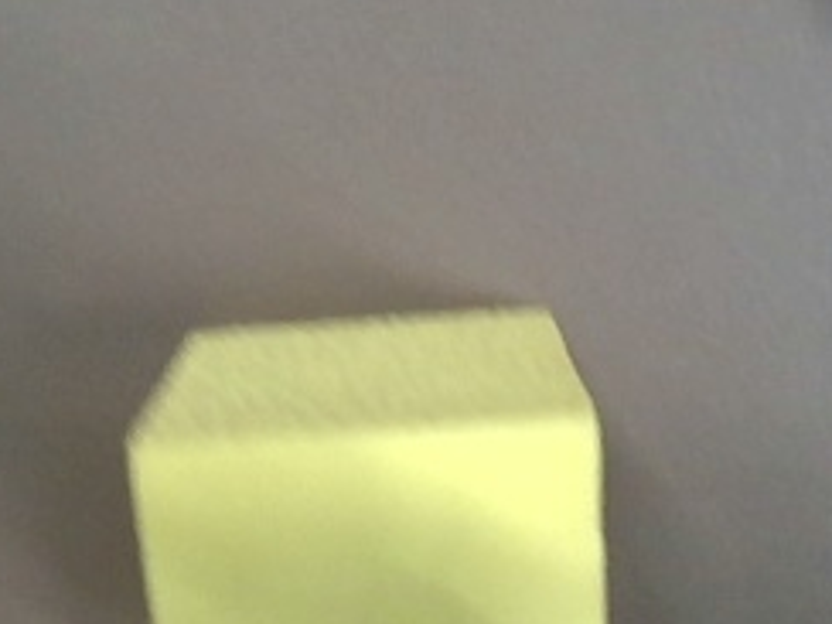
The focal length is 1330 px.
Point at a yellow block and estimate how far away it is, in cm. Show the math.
Position in the image: (369, 492)
Opposite edges: (151, 602), (600, 580)
Span in pixels = √((600 − 151)² + (602 − 580)²) = 450 px
Actual span ≈ 5.7 cm
Distance from the camera = focal length × actual span / span in pixels = 1330 × 5.7 / 450 = 16.8 cm
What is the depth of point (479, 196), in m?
0.216
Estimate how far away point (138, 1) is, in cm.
21.0
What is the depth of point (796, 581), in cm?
23.1
